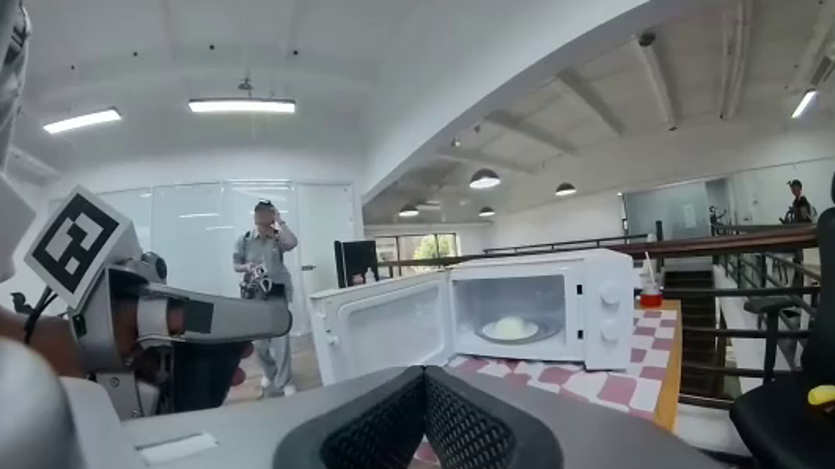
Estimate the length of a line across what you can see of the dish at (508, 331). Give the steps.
Real size ≈ 15.4 cm
Opposite edges: (483, 328), (537, 328)
Size in the image = 537 - 483 = 54 px
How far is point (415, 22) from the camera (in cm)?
208.1
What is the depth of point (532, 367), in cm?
50.4
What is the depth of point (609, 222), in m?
4.14
